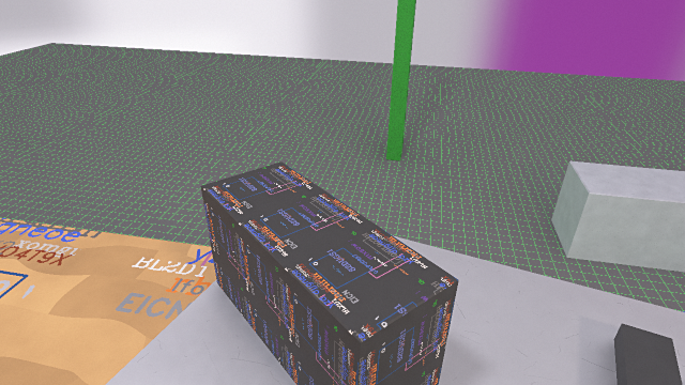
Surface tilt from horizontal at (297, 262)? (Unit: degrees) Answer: 0
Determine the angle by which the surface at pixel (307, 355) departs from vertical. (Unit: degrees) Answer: 0
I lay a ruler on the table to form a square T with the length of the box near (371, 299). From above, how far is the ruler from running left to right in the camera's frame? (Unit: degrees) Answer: 39
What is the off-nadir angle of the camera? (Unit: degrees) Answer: 60
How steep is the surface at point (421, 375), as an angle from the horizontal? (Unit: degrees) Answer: 90
